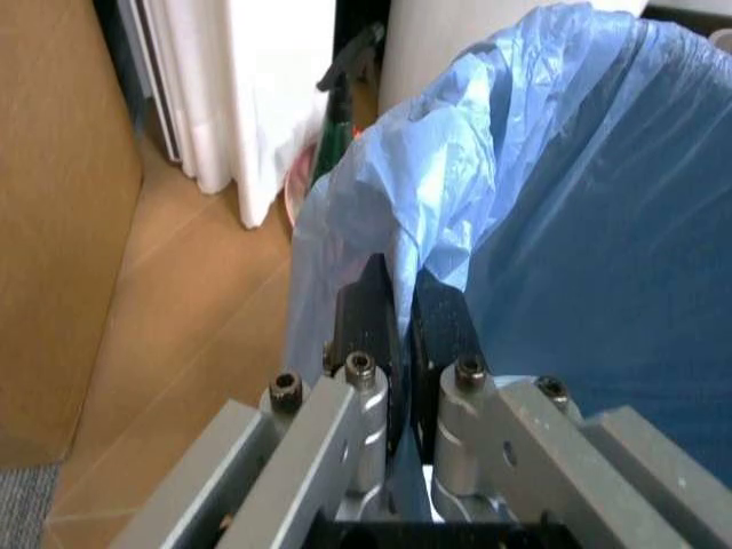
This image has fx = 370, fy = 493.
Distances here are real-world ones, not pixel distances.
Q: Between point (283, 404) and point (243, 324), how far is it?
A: 41.0 centimeters
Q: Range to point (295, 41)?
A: 43.2 centimeters
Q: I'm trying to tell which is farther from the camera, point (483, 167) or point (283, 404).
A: point (483, 167)
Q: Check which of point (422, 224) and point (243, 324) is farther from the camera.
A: point (243, 324)
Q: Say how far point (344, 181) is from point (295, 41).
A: 36.8 centimeters
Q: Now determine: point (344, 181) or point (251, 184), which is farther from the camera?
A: point (251, 184)
